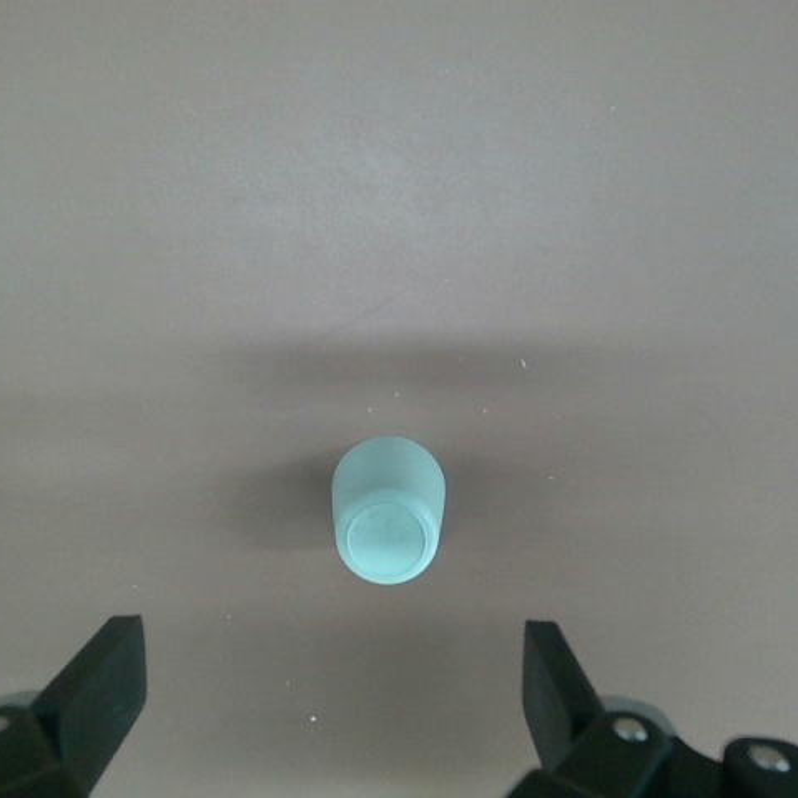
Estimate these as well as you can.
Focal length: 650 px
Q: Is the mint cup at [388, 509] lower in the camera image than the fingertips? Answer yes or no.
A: No.
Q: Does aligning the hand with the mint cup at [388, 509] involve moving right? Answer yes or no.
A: Yes
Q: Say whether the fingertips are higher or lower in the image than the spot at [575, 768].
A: In the image, the fingertips appear higher than the spot at [575, 768].
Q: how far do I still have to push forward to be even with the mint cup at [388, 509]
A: The mint cup at [388, 509]: 18.3 centimeters.
